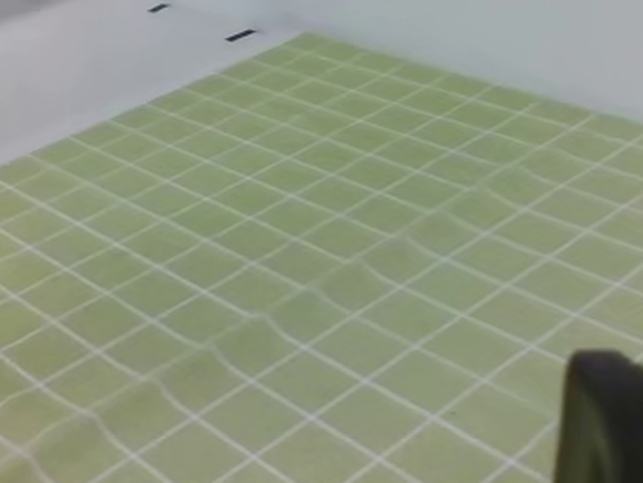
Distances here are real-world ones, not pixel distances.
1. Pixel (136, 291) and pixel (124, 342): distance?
about 55 millimeters
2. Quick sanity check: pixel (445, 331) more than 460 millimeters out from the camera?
yes
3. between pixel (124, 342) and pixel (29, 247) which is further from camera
pixel (29, 247)
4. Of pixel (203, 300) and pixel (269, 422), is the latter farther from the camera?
no
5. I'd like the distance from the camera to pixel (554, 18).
about 883 millimeters
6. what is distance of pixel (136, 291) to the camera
about 710 millimeters
